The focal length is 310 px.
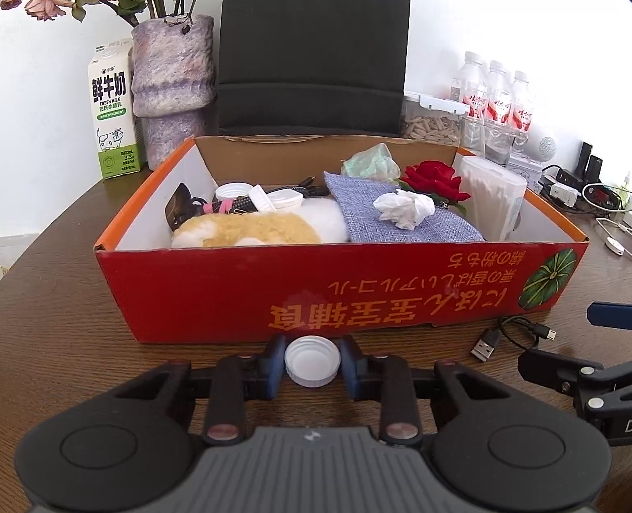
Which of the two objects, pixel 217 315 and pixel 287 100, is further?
pixel 287 100

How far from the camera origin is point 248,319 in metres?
0.157

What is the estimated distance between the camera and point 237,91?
0.364m

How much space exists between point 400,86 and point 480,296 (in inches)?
12.63

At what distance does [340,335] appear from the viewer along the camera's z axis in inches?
6.91

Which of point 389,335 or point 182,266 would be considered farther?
point 389,335

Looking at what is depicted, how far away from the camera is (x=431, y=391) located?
0.301 ft

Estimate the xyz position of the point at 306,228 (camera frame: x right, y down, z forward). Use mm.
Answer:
(-5, -16, 174)

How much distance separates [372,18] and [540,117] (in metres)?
0.452

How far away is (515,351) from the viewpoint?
171 mm

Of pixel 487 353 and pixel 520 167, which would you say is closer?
pixel 487 353

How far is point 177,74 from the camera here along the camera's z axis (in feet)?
1.071

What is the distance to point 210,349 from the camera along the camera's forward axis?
167mm

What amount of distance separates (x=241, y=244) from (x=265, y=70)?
1.026ft

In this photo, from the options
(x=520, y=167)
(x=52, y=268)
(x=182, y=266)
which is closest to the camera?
(x=182, y=266)

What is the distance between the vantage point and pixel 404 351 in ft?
0.567

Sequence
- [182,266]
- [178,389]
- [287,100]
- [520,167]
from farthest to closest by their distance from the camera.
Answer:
1. [520,167]
2. [287,100]
3. [182,266]
4. [178,389]

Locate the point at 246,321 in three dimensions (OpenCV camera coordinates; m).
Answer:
(-0.037, 0.034, 0.158)

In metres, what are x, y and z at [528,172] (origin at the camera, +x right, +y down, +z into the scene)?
(0.362, -0.147, 0.415)

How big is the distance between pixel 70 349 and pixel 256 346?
0.134 metres

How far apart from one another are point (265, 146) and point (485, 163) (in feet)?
0.754

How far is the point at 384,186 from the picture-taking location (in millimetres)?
255

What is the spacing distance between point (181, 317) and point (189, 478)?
12.1 centimetres
